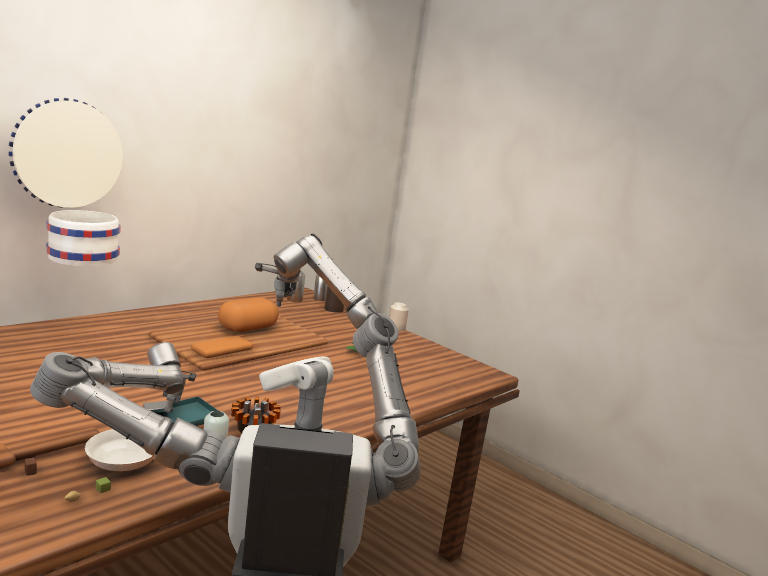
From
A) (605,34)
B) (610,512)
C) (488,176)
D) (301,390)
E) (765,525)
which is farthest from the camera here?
(488,176)

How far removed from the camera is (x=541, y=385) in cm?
364.9

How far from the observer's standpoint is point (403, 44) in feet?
12.771

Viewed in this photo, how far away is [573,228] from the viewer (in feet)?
11.250

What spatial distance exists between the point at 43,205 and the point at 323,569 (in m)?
2.008

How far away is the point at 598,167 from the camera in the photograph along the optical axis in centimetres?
330.6

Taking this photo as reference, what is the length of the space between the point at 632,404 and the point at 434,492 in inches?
43.50

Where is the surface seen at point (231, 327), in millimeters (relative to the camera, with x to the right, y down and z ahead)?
(-626, 162, 2716)

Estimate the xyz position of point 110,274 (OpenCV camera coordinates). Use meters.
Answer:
(-1.227, -0.061, 2.967)

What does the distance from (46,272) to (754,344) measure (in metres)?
3.053

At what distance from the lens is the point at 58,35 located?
2542 millimetres

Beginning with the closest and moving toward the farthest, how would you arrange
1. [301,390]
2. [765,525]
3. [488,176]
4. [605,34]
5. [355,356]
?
[301,390] → [355,356] → [765,525] → [605,34] → [488,176]

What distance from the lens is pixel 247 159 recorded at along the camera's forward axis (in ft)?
10.912

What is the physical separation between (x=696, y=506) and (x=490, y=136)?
85.15 inches

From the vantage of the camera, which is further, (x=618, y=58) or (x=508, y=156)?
(x=508, y=156)

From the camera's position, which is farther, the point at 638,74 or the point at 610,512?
the point at 610,512

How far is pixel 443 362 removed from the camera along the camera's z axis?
282.5 cm

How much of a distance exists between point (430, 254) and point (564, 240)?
35.66 inches

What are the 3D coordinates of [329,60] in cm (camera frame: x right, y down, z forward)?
(-29.1, -121.3, 352.8)

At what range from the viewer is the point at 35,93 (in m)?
2.541

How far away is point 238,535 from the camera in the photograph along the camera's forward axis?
1518 mm

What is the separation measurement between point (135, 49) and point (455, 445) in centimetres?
273.6

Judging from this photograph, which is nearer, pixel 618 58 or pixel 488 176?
pixel 618 58
